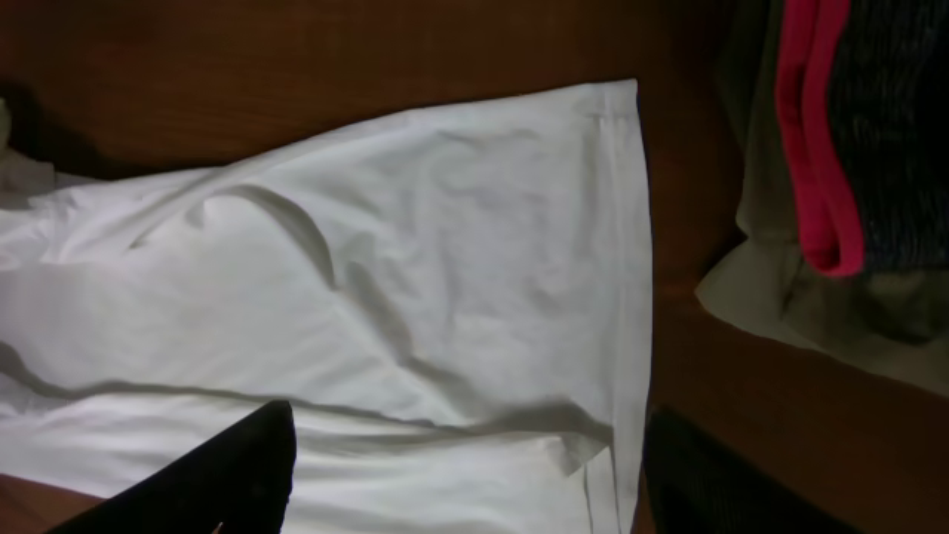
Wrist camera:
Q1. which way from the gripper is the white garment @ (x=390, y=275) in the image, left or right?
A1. left

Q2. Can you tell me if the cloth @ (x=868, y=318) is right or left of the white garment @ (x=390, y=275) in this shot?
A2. right

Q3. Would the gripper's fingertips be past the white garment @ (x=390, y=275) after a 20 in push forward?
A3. yes

